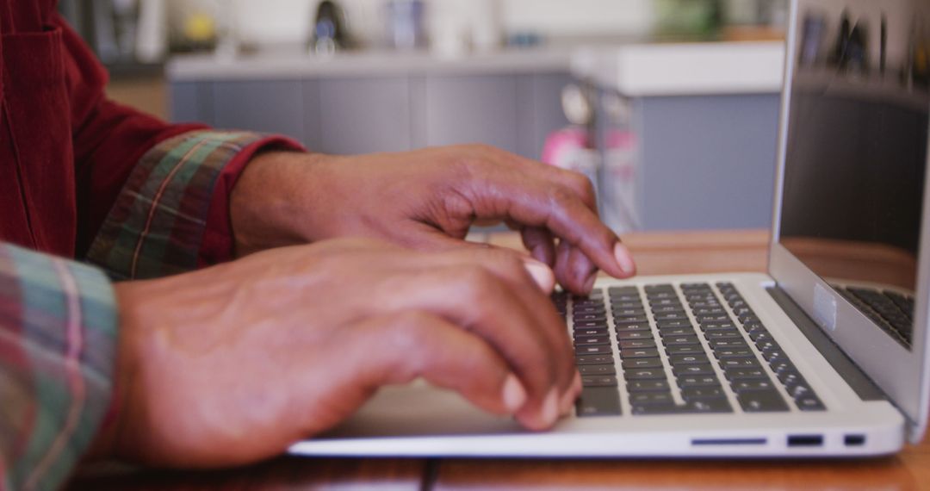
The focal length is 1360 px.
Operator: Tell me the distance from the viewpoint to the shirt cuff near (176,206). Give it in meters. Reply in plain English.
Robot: The depth of the shirt cuff near (176,206) is 0.700 meters.
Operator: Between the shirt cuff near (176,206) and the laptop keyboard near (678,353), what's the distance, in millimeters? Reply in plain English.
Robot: The distance separating the shirt cuff near (176,206) and the laptop keyboard near (678,353) is roughly 285 millimeters.
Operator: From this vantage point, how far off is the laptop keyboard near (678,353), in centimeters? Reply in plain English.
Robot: From the viewpoint of this photo, the laptop keyboard near (678,353) is 54.9 centimeters away.
